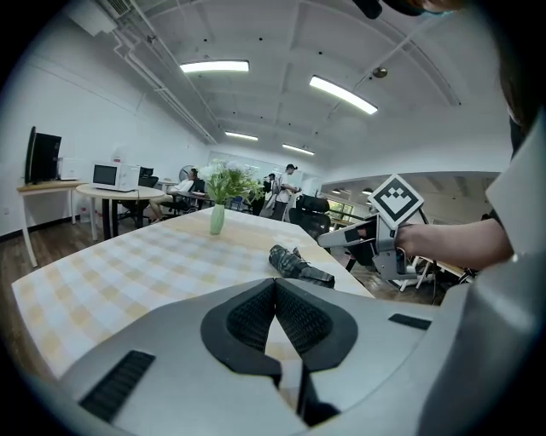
Tell me how far into the scene the surface at column 187, row 111 sits, measured from the camera. Tell me briefly.
The surface at column 187, row 111 is at a depth of 2.20 m.

Tell me how far into the scene the surface at column 346, row 157 sits, measured from the camera. Tell me briefly.
The surface at column 346, row 157 appears at a camera distance of 3.76 m.

How far does the camera sit from the surface at column 167, row 146? Tell me briefly.
The surface at column 167, row 146 has a depth from the camera of 2.51 m.

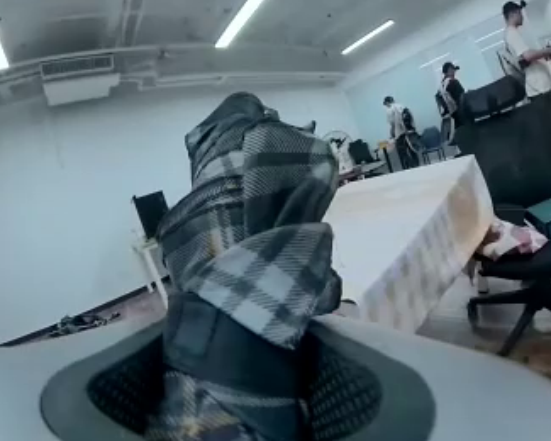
Tell me how far into the scene the surface at column 243, row 5 sits, measured from the camera. Tell me briefly.
The surface at column 243, row 5 is at a depth of 2.07 m.

Tell me how far into the scene the surface at column 146, row 63 sits, measured from the camera. Tell me briefly.
The surface at column 146, row 63 appears at a camera distance of 2.67 m.

How far does the camera sit from the surface at column 406, row 5? Tell me briefly.
The surface at column 406, row 5 has a depth from the camera of 3.58 m.

